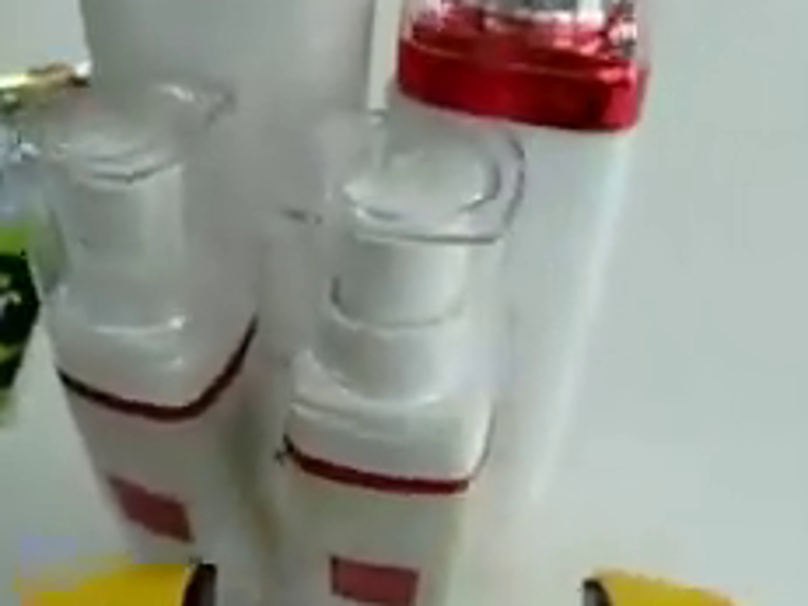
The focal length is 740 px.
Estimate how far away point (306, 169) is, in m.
0.113
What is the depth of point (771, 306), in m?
0.259
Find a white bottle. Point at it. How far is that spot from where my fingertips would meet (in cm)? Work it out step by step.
Where the fingertips would meet: pixel (463, 536), depth ~ 12.8 cm
White bottle: pixel (393, 401), depth ~ 9.1 cm
Forward = object depth - fingertip depth = 9.1 - 12.8 = -3.7 cm
Right of the fingertips ~ -1.2 cm
Down from the fingertips ~ -3.4 cm
Distance = sqrt(forward**2 + right**2 + down**2) = sqrt((-3.7)**2 + (-1.2)**2 + (-3.4)**2) = 5.2 cm
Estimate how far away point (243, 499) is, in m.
0.125
